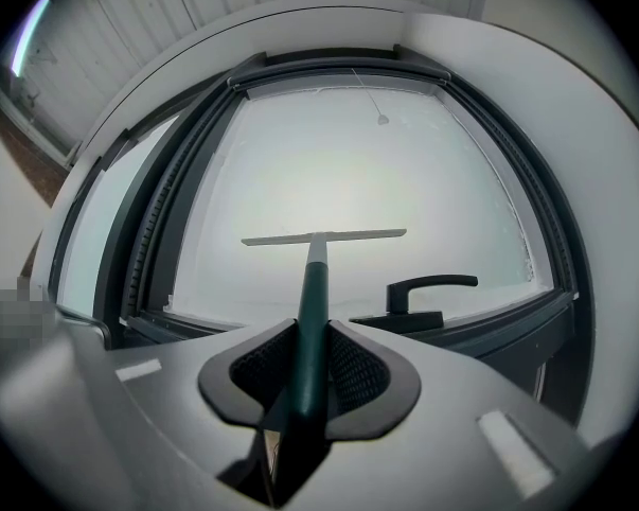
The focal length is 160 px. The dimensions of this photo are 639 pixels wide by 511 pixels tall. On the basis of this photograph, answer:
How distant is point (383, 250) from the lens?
0.224m

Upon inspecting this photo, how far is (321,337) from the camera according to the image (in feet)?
0.321

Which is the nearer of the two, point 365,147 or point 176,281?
point 176,281

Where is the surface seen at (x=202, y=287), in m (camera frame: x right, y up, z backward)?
(-0.194, -0.056, -0.230)

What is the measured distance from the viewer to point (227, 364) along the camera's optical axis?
0.152ft

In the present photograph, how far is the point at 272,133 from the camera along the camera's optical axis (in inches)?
13.06

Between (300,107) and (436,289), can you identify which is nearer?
(436,289)

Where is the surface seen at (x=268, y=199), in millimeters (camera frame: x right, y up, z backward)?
(-91, 99, -267)

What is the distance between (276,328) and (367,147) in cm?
35.8

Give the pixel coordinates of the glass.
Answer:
(349, 171)

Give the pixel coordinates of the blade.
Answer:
[329,235]

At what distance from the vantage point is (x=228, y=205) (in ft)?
0.895

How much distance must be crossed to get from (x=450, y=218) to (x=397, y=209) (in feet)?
0.335

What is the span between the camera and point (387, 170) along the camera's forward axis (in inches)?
10.48

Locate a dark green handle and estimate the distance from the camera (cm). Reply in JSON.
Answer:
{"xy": [312, 330], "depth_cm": 9.8}

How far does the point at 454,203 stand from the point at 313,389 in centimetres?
34.6

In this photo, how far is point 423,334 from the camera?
0.470 feet

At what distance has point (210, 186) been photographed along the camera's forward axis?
0.293 meters

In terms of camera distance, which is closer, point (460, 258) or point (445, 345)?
point (445, 345)

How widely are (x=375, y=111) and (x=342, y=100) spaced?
118mm
